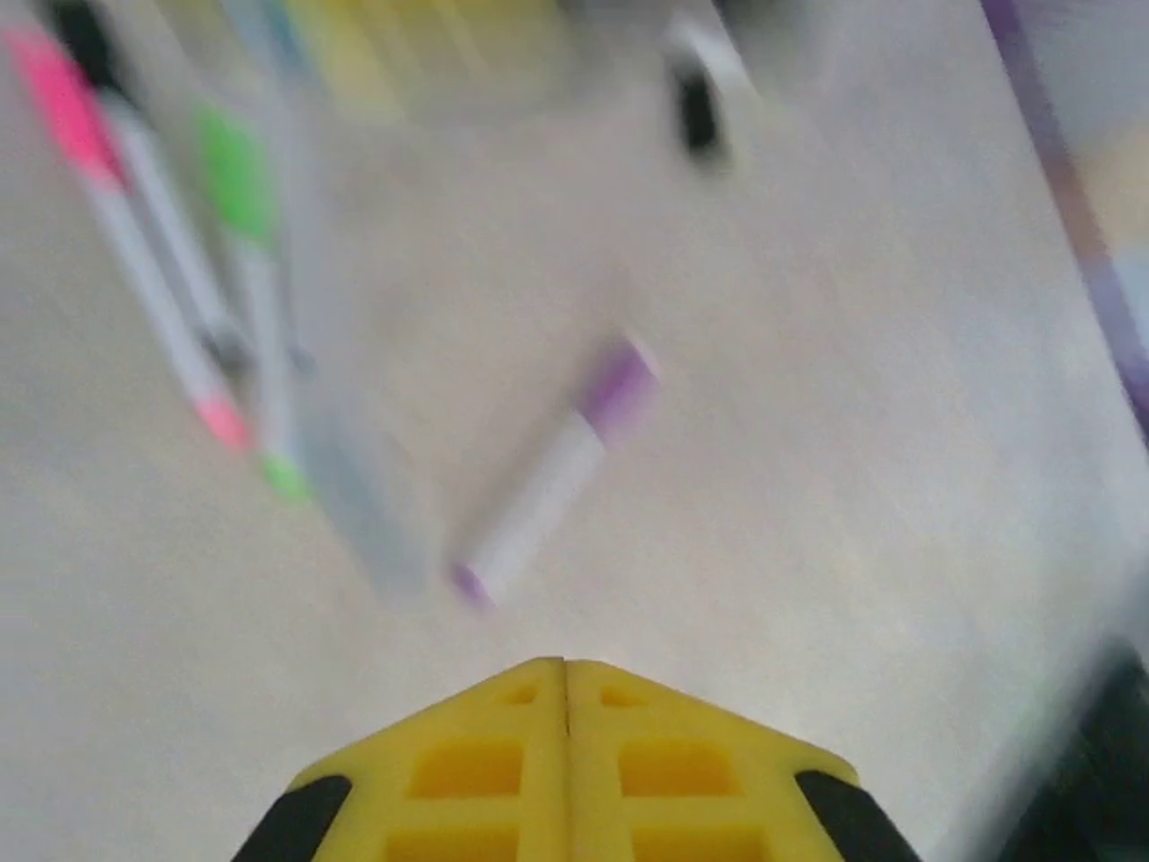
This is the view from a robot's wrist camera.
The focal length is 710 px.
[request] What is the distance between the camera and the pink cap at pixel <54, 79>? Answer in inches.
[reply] 7.5 in
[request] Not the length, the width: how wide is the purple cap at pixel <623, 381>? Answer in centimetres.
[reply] 2.2 cm
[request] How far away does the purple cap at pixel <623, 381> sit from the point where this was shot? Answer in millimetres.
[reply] 271 mm
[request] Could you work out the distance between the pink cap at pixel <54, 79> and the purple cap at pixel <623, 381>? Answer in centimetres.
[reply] 19.6 cm
